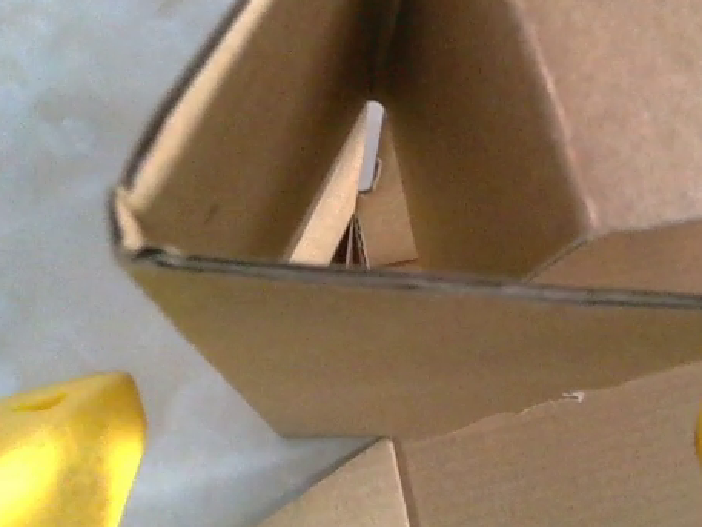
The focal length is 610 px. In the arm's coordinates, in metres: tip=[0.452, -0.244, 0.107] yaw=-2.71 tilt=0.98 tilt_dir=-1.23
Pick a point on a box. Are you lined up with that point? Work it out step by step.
Box: pixel (629, 31)
Going straight down, the gripper lands at: (420, 410)
Offset right in the picture ≈ 0.009 m
Offset up in the picture ≈ 0.019 m
Picture right, in the arm's axes = (cos(yaw), sin(yaw)) = (cos(-2.71), sin(-2.71)) = (-0.908, -0.418)
Picture up, in the arm's axes = (-sin(yaw), cos(yaw)) = (0.418, -0.908)
Move = offset right × picture right + offset up × picture up = 0.009 × (-0.908, -0.418) + 0.019 × (0.418, -0.908) = (0.000, -0.021) m
Goal = tip + move = (0.452, -0.244) + (0.000, -0.021) = (0.452, -0.265) m
Distance to move = √(0.000² + (-0.021)²) = 0.021 m
Lined up (within 0.02 m)? 0.021 ≥ 0.02, so no
